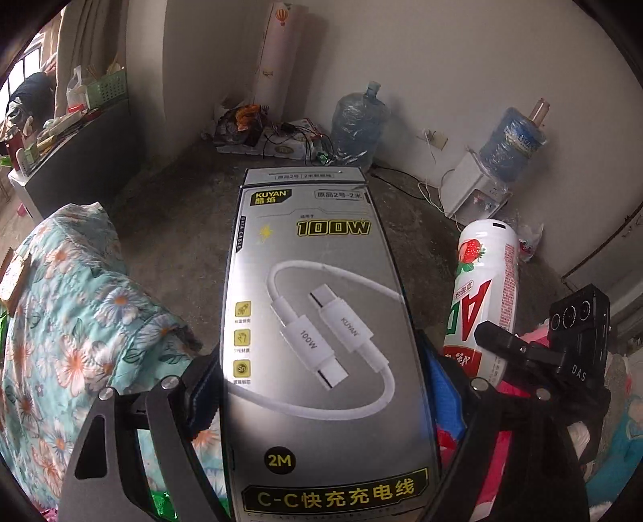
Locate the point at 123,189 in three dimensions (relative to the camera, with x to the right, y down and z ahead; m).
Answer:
(-0.911, -0.368, 0.822)

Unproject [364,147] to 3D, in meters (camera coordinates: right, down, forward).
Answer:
(0.218, -0.618, 1.139)

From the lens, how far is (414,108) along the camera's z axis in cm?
106.3

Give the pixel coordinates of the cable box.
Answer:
(326,341)

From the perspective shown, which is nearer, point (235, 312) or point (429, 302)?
point (235, 312)

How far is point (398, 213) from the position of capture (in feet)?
3.829

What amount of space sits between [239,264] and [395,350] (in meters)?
0.077

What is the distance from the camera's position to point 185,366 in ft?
0.639

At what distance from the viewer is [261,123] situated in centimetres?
99.2

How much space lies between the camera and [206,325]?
2.196 feet

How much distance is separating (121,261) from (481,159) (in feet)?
5.104

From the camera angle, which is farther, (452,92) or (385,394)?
(452,92)

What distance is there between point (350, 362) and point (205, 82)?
1.403 meters

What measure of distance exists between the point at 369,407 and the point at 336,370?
18mm

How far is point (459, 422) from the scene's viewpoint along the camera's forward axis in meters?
0.058

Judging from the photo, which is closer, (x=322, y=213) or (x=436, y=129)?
(x=322, y=213)

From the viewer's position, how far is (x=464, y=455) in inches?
1.58

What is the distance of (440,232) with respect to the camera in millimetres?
1191
